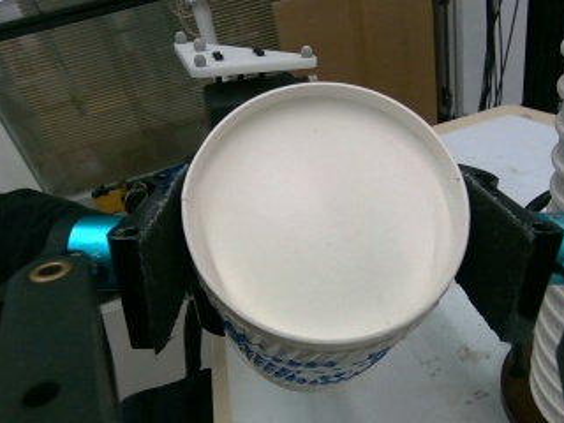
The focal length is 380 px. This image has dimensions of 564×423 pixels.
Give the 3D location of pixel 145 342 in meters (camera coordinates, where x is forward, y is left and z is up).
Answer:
(0.080, 0.028, -0.027)

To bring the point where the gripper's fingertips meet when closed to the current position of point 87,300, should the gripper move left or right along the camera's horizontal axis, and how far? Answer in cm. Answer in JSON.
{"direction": "left", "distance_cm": 4.2}

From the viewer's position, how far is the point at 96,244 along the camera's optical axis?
0.08 m

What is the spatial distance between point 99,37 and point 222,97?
7.594 ft

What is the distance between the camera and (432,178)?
97mm

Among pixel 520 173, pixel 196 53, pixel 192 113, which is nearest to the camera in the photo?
pixel 196 53

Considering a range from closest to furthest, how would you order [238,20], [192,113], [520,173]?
[520,173]
[238,20]
[192,113]

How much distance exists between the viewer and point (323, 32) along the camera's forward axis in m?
1.77

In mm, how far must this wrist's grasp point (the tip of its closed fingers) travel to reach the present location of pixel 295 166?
23

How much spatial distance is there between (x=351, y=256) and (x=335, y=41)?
189.8cm

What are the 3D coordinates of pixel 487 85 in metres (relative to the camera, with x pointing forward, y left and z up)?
(1.242, -0.675, 0.415)

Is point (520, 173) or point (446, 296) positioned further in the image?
point (520, 173)

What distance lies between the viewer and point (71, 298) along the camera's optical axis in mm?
63

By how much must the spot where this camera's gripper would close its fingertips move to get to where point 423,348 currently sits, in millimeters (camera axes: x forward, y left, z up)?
(169, -95, -95)

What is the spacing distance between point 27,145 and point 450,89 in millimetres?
2393

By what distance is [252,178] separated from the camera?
0.10 meters

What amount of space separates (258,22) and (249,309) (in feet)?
7.15

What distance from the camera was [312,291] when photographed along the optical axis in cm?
8.5

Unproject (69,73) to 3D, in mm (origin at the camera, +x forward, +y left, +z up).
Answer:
(2143, 1186, 774)

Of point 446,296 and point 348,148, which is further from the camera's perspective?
point 446,296

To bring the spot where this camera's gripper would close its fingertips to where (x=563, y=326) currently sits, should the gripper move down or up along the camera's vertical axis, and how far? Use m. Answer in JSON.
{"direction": "down", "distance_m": 0.047}

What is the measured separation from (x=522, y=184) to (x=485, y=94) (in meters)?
0.99

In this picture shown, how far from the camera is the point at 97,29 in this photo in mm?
2074

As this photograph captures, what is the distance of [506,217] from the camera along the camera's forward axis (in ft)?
0.27

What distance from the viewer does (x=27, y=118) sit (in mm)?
2210

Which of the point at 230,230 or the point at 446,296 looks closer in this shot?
the point at 230,230

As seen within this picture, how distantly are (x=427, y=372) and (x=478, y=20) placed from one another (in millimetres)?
1874
